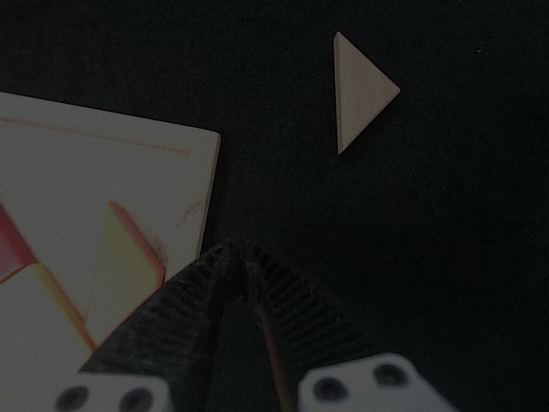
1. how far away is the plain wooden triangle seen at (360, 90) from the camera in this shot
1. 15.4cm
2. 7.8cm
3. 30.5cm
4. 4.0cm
1. 15.4cm
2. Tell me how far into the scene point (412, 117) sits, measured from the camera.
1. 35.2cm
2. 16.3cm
2. 16.3cm
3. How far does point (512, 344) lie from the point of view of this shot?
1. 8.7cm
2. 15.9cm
2. 15.9cm
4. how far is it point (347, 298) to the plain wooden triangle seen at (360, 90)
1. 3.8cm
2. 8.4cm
2. 8.4cm
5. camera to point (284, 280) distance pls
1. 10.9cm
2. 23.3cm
1. 10.9cm
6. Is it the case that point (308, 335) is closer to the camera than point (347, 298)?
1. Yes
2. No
1. Yes
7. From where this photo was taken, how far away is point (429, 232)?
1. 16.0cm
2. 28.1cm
1. 16.0cm
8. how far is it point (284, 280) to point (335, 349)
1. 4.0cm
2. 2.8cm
2. 2.8cm
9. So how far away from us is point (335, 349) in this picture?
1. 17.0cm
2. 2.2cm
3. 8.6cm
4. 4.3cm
3. 8.6cm
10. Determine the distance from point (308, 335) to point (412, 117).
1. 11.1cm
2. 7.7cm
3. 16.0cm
1. 11.1cm
